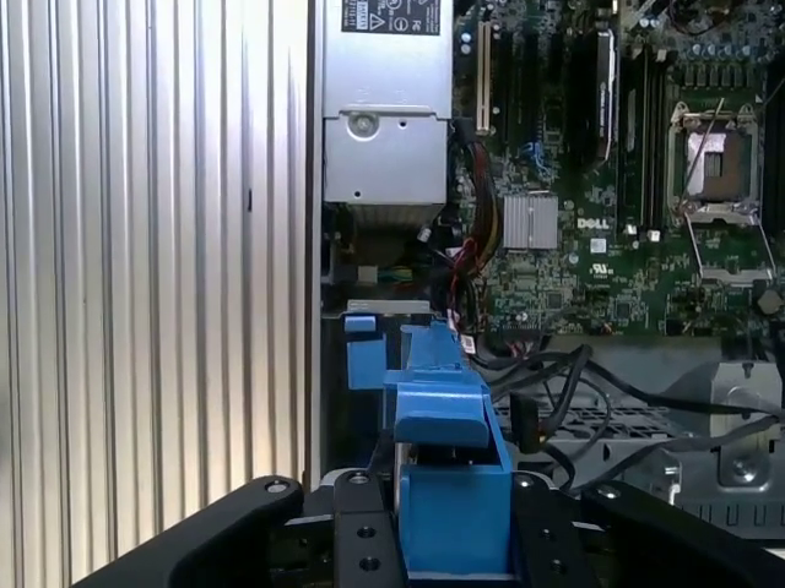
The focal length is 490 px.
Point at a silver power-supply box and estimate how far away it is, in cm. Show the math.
Location: (388, 48)
Endpoints: (324, 113), (450, 113)
Size in pixels = 450 - 324 = 126 px
Physical size ≈ 6.4 cm
Distance = focal length × physical size / size in pixels = 490 × 6.4 / 126 = 24.9 cm
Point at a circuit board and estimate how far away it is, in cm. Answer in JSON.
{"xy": [633, 278], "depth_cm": 40.3}
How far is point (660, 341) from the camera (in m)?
0.417
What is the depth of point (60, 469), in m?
0.408
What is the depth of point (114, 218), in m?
0.401
